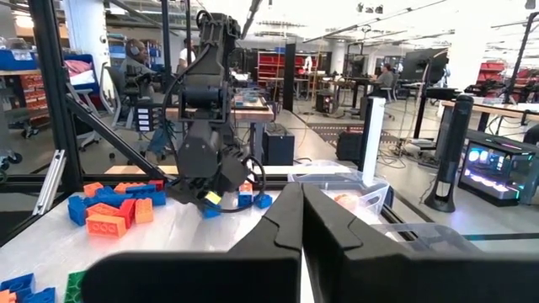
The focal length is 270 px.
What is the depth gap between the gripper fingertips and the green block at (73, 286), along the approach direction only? 16.6 centimetres along the approach axis.
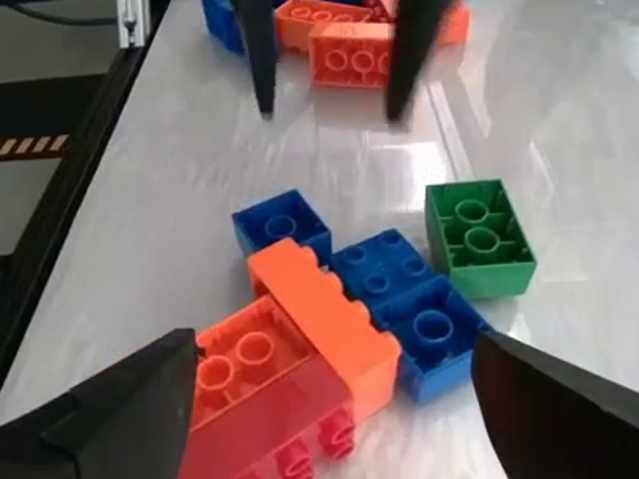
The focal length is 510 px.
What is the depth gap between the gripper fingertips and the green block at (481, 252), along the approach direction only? 8.6 centimetres along the approach axis.
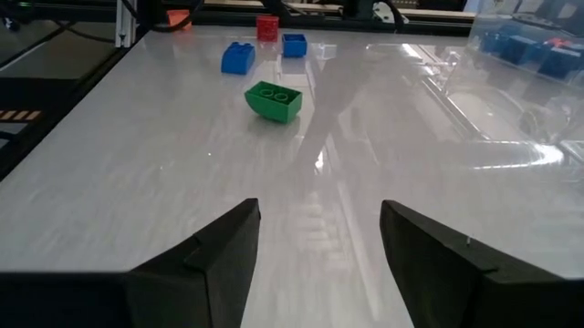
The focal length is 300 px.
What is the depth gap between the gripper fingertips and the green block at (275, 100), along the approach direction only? 19.0 centimetres along the approach axis.
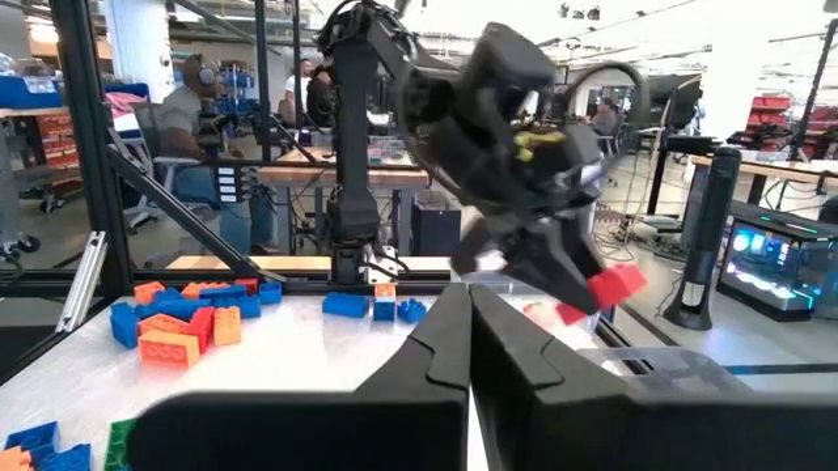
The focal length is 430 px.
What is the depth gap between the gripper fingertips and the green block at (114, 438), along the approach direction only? 17.4 centimetres along the approach axis.
